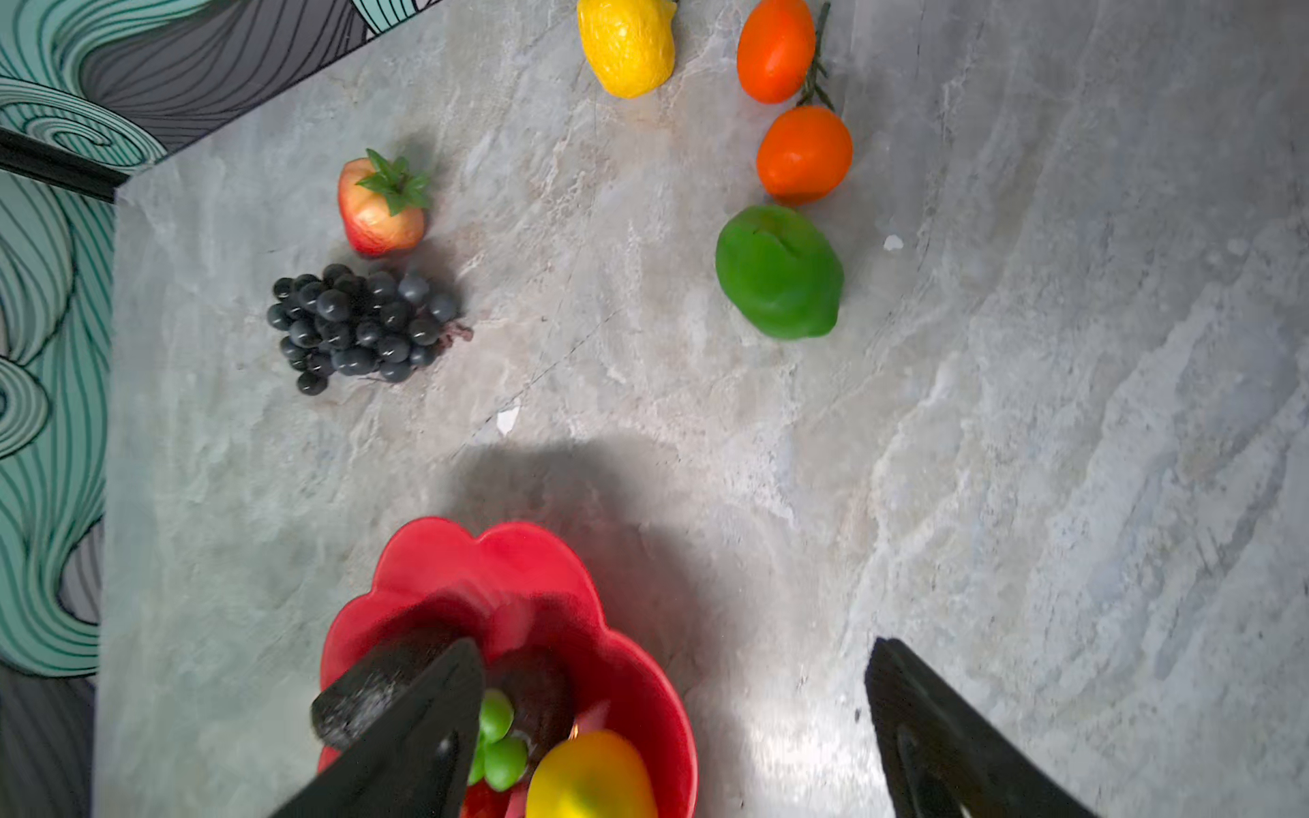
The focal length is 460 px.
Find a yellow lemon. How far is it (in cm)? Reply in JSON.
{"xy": [634, 55], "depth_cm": 24.4}
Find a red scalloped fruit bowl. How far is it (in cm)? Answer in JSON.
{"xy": [506, 586], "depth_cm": 28.4}
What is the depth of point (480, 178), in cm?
32.7
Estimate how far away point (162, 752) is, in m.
0.43
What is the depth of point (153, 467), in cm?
46.6
